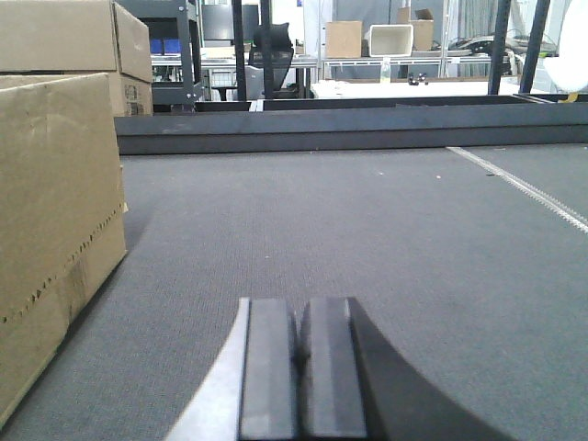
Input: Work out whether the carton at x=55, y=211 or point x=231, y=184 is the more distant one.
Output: Point x=231, y=184.
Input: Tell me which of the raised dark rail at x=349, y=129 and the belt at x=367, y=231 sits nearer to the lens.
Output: The belt.
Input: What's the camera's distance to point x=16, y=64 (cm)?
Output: 86.8 cm.
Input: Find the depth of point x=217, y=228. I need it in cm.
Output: 57.3 cm.
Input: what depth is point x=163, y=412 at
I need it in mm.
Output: 294 mm.
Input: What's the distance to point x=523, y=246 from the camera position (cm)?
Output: 51.0 cm.
